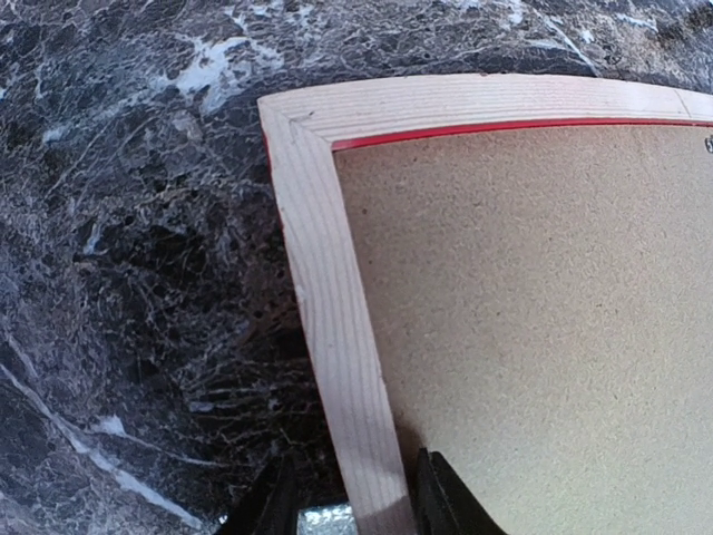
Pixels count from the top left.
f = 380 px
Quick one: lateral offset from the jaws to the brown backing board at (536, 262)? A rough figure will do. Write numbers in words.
right by two inches
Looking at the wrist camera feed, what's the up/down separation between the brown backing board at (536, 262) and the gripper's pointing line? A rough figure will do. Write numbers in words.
up by two inches
